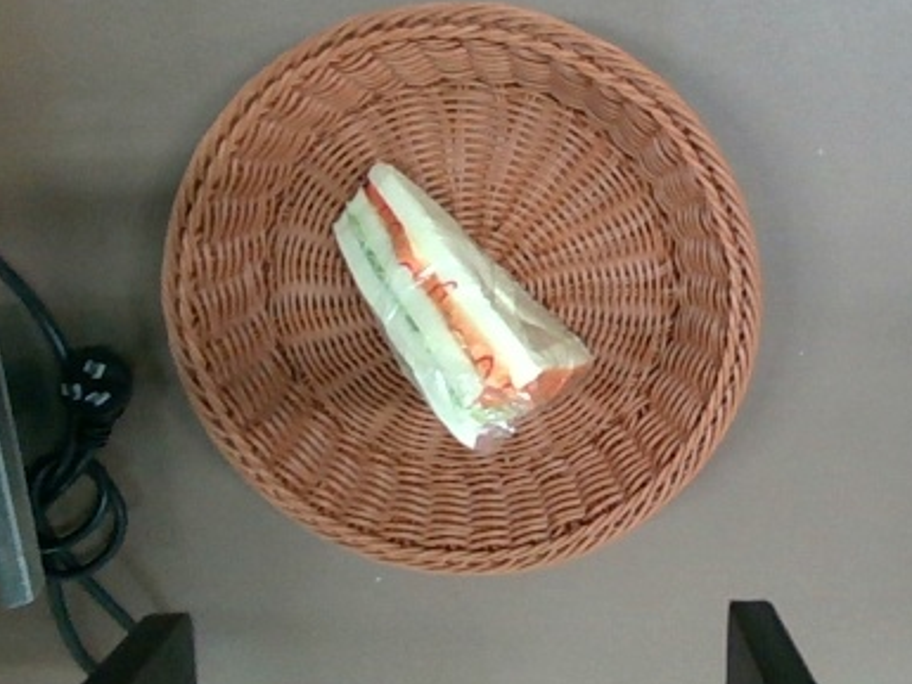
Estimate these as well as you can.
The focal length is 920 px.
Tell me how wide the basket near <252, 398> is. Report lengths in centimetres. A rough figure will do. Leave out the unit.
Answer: 29
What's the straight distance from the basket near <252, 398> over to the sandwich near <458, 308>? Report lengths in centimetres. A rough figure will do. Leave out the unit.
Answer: 15
